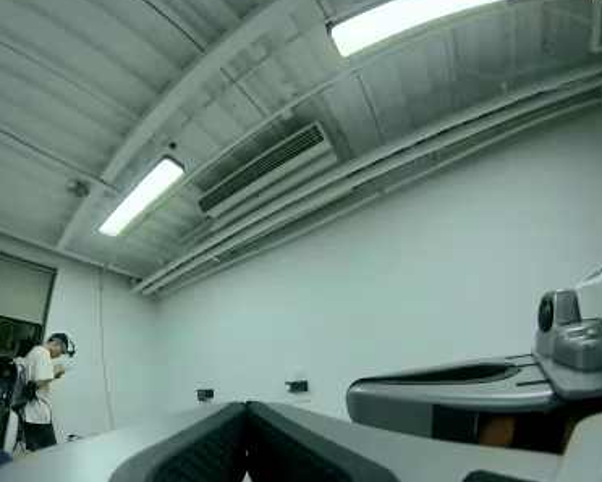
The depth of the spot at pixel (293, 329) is 2.25 m.
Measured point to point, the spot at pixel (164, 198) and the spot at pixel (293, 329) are 1.76 m apart.
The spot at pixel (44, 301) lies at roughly 1.93 m from the camera.
